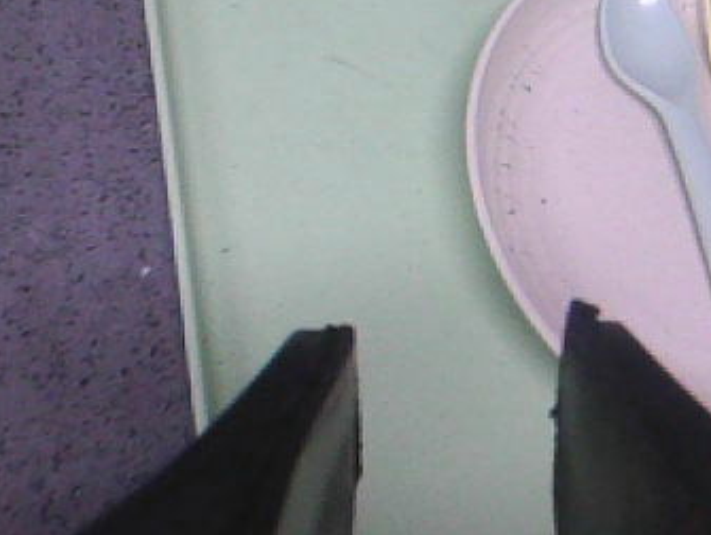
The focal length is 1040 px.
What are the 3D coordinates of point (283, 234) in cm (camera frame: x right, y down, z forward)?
(-2.2, -1.0, 32.1)

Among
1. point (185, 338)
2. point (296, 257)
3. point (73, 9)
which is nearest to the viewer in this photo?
point (185, 338)

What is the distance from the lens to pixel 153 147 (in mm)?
327

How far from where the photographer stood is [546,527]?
29.8 centimetres

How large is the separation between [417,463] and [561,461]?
0.184m

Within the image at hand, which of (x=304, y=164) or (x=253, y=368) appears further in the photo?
(x=304, y=164)

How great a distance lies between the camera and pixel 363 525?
0.292m

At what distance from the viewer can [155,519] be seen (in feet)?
0.266

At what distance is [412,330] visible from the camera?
315 mm

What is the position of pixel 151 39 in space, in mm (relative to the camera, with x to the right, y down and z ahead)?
(-63, -71, 324)

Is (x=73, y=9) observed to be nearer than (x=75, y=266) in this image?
No

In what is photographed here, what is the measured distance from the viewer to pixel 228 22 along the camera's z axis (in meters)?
0.347

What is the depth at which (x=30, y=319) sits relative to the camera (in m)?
0.302

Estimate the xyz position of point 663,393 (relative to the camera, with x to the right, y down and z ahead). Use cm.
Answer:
(2.9, 1.2, 9.8)

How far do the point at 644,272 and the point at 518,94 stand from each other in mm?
72

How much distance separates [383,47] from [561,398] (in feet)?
0.805

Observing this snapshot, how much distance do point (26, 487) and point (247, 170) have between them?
4.21 inches

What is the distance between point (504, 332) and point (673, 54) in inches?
4.77

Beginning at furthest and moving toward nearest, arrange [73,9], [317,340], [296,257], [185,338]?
[73,9]
[296,257]
[185,338]
[317,340]

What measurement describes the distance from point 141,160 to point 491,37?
0.380 feet

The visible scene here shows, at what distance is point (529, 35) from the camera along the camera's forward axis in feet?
1.133

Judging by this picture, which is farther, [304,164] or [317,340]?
[304,164]

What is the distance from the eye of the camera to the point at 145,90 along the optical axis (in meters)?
0.334
